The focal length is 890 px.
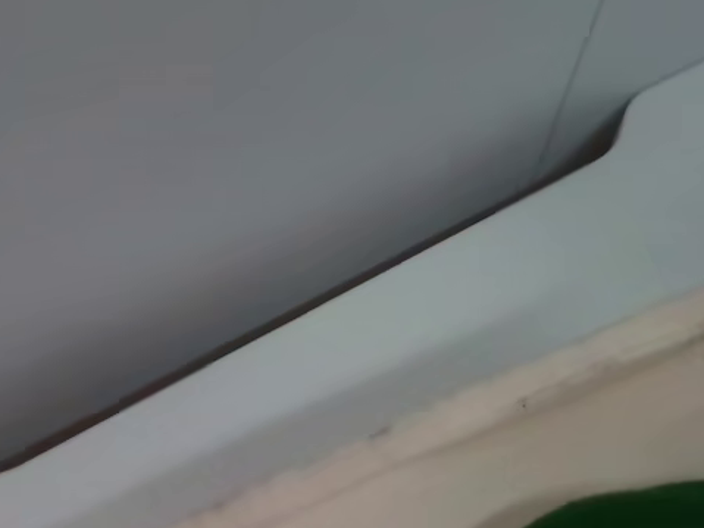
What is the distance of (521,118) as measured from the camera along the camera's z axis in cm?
41.3

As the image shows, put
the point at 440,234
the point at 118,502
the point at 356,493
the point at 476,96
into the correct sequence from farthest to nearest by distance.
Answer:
the point at 440,234
the point at 476,96
the point at 118,502
the point at 356,493

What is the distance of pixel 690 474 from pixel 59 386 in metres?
0.22

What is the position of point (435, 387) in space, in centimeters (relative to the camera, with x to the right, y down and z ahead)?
(3.2, 4.7, 34.4)

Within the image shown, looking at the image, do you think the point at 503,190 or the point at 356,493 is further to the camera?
the point at 503,190

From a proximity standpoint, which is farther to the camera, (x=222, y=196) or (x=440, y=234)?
(x=440, y=234)

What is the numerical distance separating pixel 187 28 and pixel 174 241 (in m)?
0.09

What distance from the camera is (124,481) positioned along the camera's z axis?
0.30 meters

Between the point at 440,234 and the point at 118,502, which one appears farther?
the point at 440,234

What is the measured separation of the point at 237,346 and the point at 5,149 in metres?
0.17

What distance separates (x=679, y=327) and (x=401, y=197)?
5.88 inches

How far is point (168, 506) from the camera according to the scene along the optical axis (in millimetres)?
301

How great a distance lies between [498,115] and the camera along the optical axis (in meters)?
0.40

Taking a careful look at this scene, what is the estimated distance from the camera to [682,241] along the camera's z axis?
0.41 meters

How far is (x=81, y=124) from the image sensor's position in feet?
0.82

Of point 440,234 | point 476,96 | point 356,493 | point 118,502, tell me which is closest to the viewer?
point 356,493

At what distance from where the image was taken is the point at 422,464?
0.830 ft

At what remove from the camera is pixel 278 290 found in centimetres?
38.1

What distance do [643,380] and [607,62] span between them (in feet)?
0.67

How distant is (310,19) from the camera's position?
282 millimetres

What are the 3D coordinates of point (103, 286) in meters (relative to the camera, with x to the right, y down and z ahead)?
(-0.086, 0.008, 0.305)

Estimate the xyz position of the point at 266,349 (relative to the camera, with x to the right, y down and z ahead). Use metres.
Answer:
(-0.033, 0.033, 0.346)

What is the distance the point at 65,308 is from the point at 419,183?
0.17 metres
